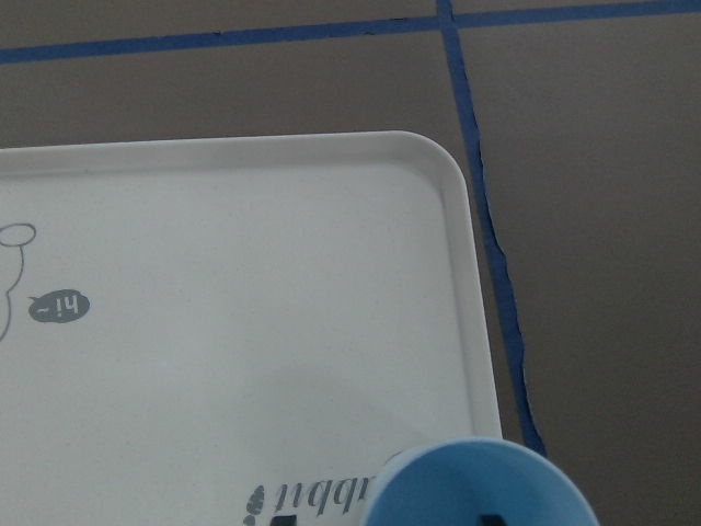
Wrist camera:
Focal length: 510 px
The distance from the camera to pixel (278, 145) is 10.6 inches.
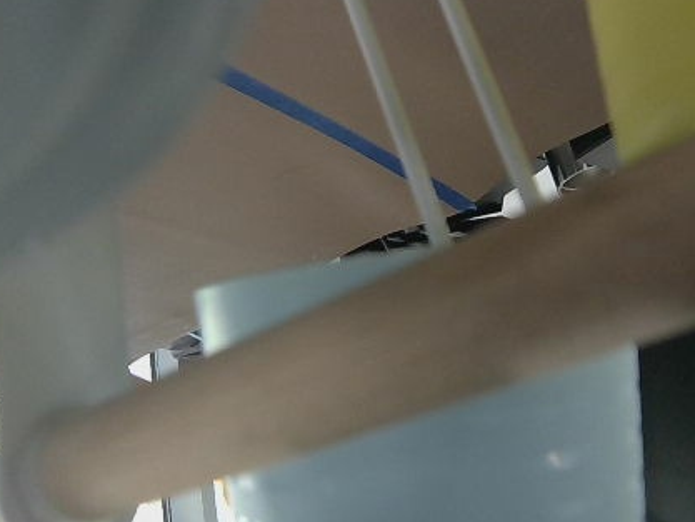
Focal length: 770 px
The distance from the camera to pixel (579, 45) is 12.9 inches.
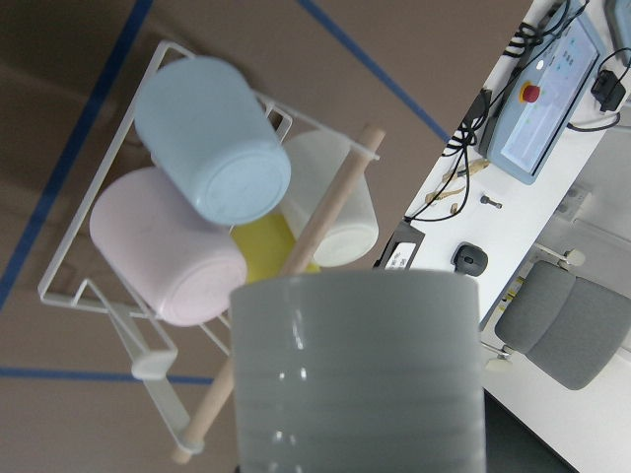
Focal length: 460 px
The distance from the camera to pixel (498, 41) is 22.2 inches.
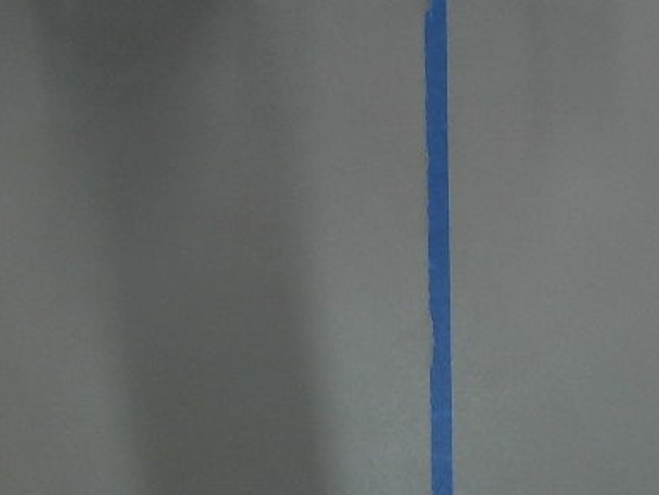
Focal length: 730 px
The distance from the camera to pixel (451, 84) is 12.4 inches.
